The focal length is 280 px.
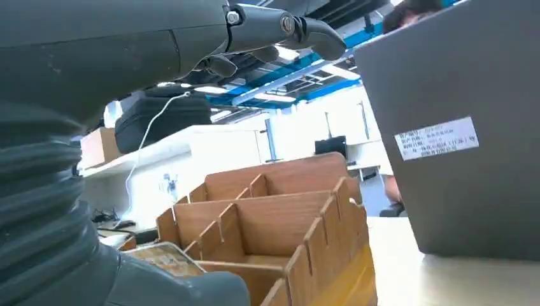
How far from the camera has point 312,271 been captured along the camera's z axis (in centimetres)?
16.7

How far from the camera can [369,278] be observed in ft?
0.776

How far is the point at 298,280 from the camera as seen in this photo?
15.5 centimetres

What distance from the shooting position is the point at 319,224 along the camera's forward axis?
0.590 ft

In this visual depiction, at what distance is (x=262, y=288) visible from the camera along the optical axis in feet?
0.527

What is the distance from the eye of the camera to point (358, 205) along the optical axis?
0.782 feet

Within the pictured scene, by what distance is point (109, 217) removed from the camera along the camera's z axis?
1449mm

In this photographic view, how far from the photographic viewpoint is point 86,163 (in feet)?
3.465
